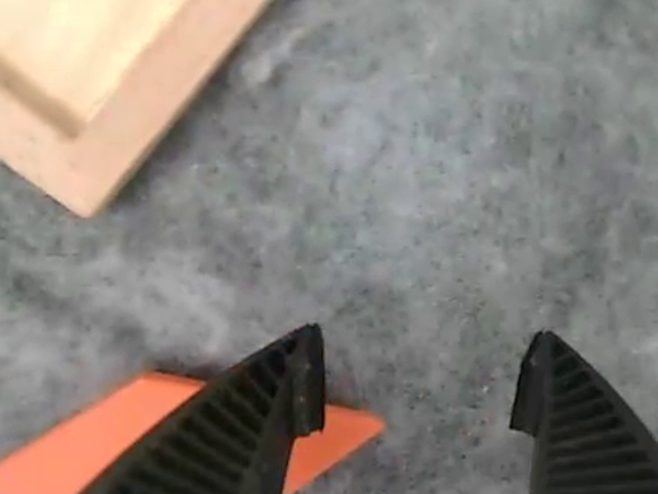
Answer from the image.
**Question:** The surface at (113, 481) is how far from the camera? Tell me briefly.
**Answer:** The depth is 8.9 centimeters.

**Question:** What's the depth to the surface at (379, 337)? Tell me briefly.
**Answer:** That's 14.3 centimeters.

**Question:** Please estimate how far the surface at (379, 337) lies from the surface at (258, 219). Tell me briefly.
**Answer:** About 3.5 centimeters apart.

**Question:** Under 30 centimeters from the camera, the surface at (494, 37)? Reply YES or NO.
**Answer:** YES

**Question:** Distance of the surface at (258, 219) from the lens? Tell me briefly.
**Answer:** It's about 13.5 centimeters away.

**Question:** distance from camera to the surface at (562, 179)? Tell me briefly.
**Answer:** 14.2 centimeters from the camera.

